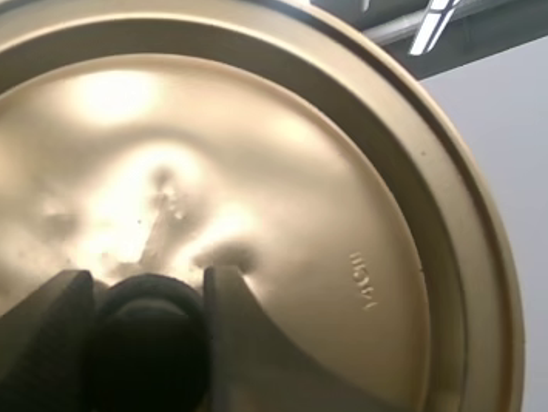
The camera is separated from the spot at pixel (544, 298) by 17 in.
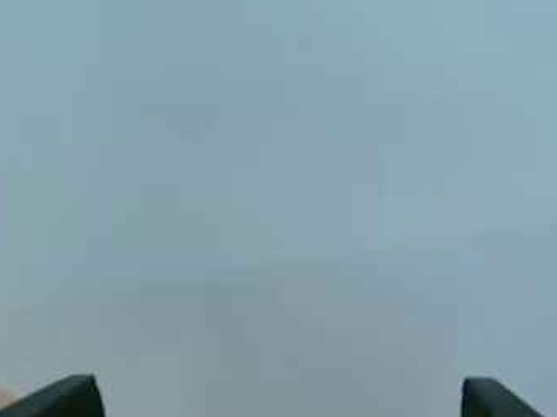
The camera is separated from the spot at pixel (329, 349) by 14 in.
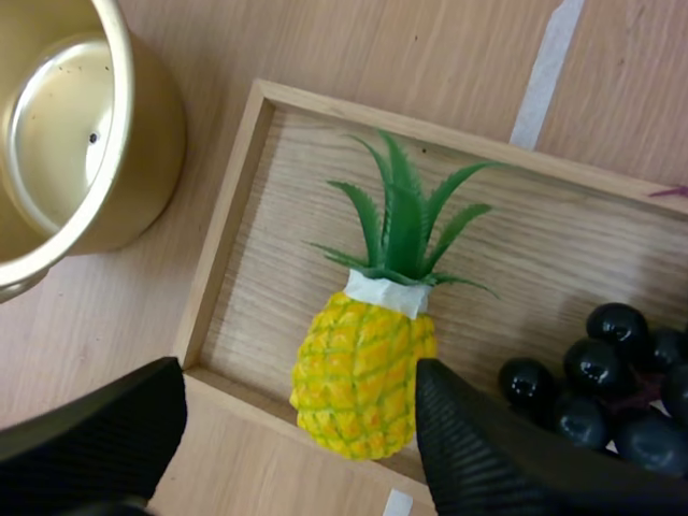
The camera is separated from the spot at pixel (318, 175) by 8 in.
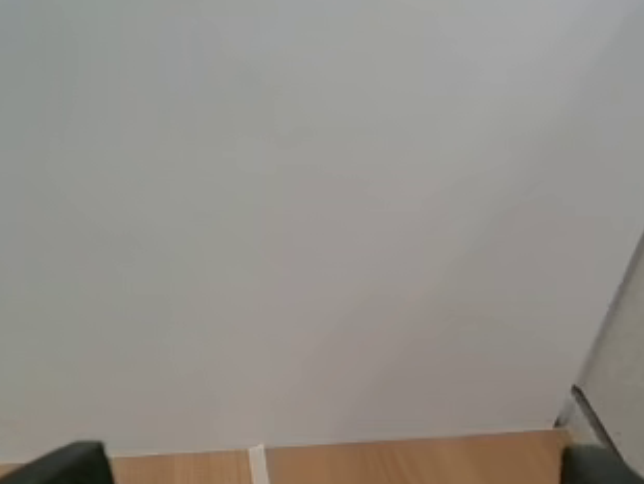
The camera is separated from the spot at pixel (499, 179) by 20 in.
